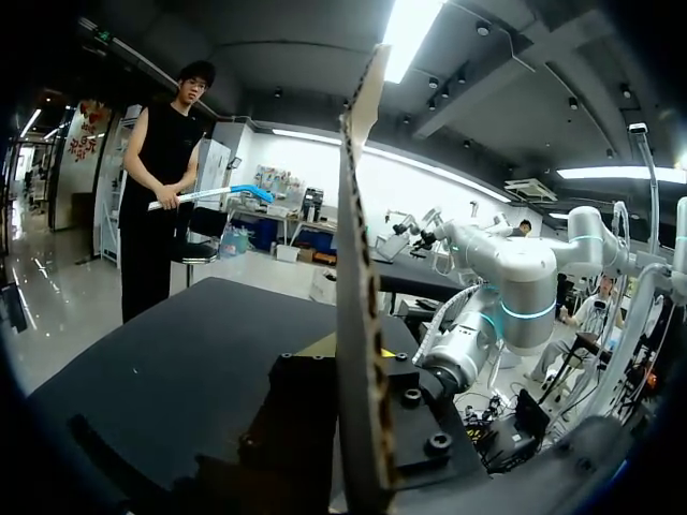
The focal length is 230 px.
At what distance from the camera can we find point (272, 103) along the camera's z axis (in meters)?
3.993

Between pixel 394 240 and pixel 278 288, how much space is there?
1586mm

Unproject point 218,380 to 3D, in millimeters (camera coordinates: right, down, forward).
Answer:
(-205, 209, 282)

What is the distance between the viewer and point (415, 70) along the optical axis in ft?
7.584

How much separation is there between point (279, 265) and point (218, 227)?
2380mm

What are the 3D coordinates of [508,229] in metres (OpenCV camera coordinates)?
(1.075, -0.150, 1.211)

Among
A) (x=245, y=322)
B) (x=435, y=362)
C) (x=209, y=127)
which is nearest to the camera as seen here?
(x=435, y=362)

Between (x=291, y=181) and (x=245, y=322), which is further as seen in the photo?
(x=291, y=181)

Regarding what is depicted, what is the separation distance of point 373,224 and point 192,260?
401.2 centimetres

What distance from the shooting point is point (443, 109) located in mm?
2701

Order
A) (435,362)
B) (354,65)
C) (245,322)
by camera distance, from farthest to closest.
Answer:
(354,65) > (245,322) > (435,362)

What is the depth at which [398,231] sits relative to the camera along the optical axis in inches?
84.79

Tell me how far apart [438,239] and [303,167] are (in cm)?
400.1

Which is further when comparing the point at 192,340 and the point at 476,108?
the point at 476,108

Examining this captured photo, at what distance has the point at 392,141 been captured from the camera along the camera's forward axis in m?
4.241

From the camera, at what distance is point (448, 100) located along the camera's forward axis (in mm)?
2486

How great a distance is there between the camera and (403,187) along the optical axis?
4.743m

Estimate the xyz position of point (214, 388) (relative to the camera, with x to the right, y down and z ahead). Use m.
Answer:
(-0.203, 0.212, 0.260)

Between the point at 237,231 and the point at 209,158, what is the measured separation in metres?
1.461

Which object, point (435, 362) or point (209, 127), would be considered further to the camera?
point (209, 127)

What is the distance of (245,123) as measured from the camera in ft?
13.146

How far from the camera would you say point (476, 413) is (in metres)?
1.040

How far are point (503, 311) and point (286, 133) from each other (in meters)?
5.290
